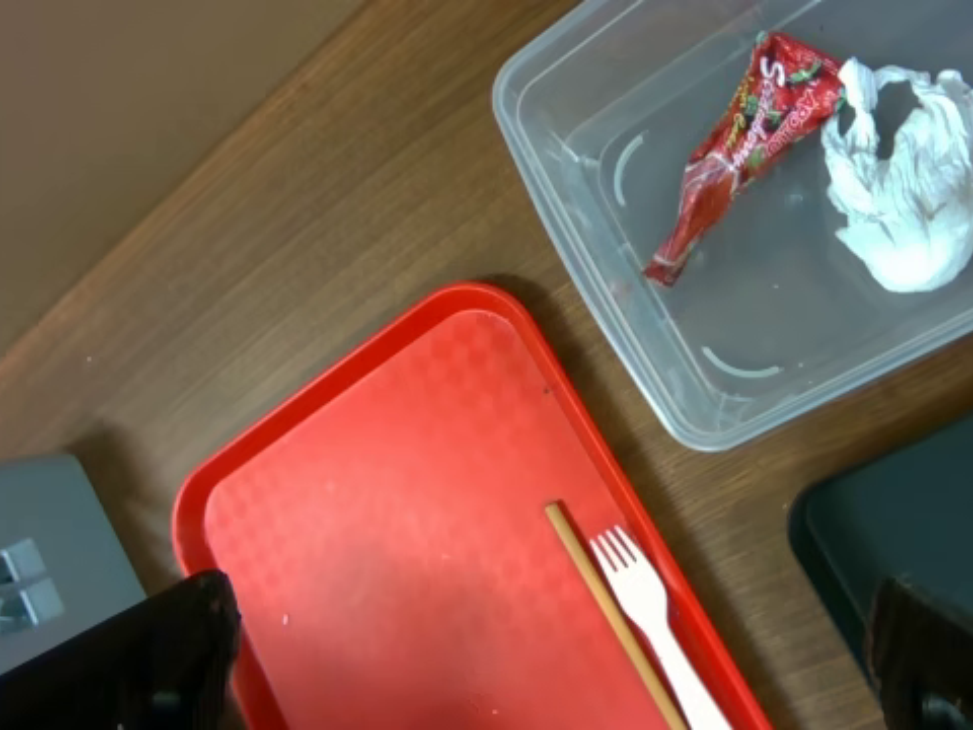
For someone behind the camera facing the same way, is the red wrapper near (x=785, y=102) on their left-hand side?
no
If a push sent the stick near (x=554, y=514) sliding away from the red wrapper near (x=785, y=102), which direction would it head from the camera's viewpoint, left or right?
left
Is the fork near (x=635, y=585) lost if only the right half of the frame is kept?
no
